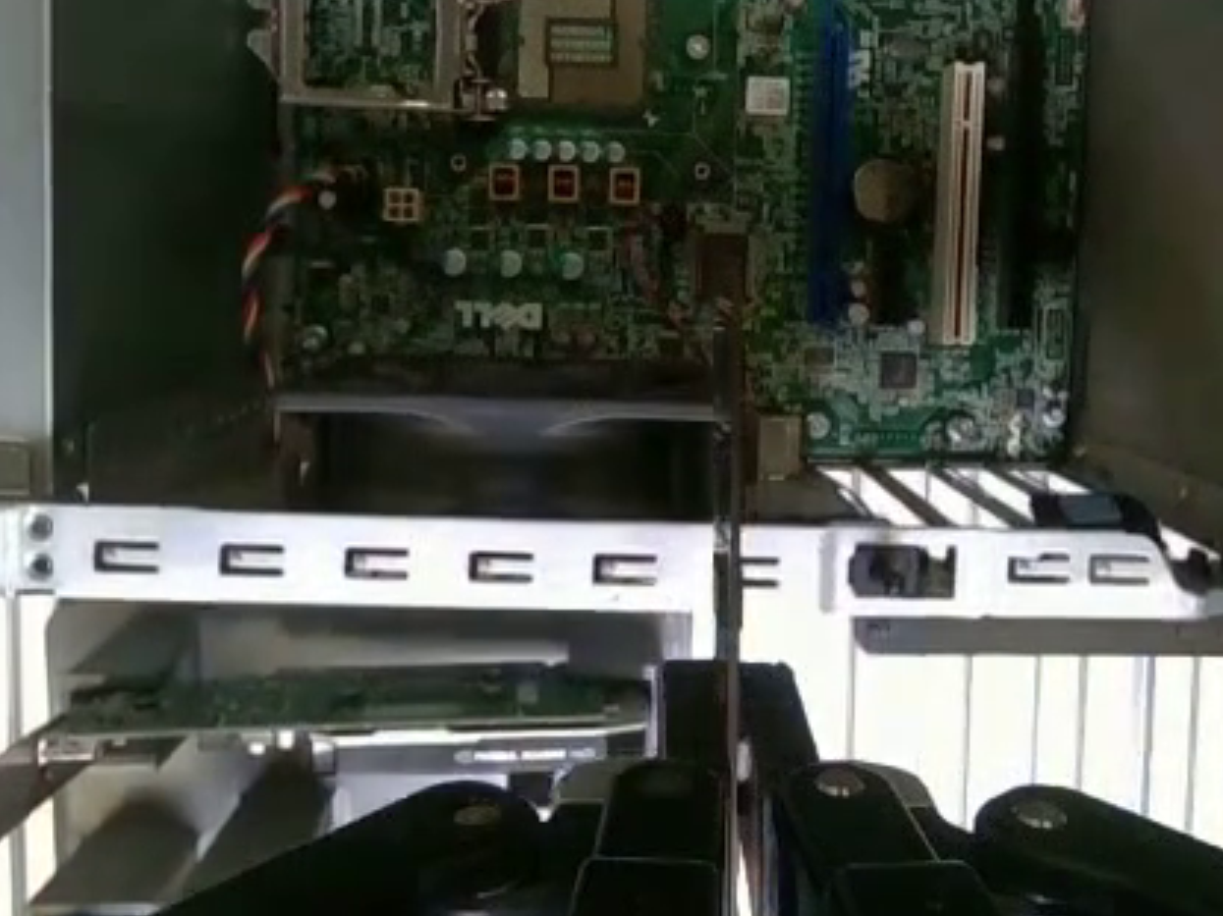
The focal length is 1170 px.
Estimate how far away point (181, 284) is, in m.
0.283
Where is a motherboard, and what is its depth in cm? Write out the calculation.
Location: (679, 1)
Edge pixels: (279, 29), (1082, 76)
Span in the image = √((1082 − 279)² + (76 − 29)²) = 804 px
Real span ≈ 24.3 cm
Depth = focal length × real span ÷ span in the image = 1170 × 24.3 ÷ 804 = 35.4 cm
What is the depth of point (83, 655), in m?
0.362
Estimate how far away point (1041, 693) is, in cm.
38.6
